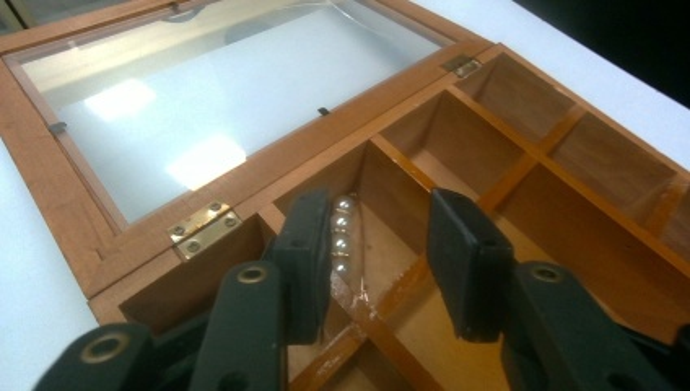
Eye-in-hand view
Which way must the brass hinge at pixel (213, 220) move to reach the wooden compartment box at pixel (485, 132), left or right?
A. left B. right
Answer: B.
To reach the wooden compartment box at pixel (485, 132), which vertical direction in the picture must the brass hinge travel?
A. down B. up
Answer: B.
